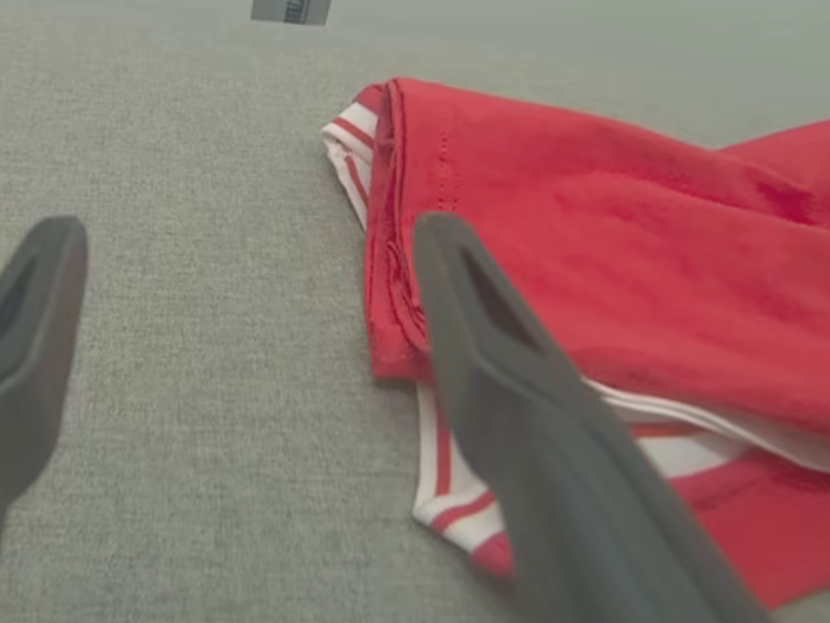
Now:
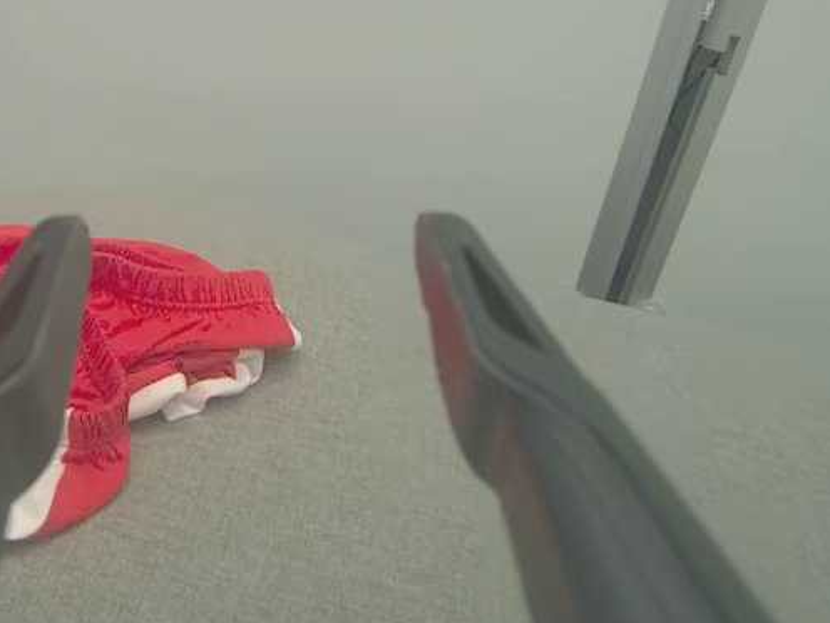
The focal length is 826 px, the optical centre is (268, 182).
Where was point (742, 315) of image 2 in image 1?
[418, 29]
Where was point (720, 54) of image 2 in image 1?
out of view
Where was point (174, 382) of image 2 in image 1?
out of view
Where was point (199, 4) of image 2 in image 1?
out of view
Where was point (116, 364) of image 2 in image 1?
out of view
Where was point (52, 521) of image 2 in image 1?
out of view
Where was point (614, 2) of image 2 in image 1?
out of view
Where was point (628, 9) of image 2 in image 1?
out of view
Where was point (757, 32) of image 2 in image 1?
out of view
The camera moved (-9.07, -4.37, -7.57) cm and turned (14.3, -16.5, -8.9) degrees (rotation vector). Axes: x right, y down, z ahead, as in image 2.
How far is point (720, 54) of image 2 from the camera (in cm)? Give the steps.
Match in image 1: out of view, so can't triangulate
Estimated depth ~ 70.8 cm
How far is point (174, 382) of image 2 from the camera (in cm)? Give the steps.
Match in image 1: out of view, so can't triangulate
Estimated depth ~ 32.7 cm
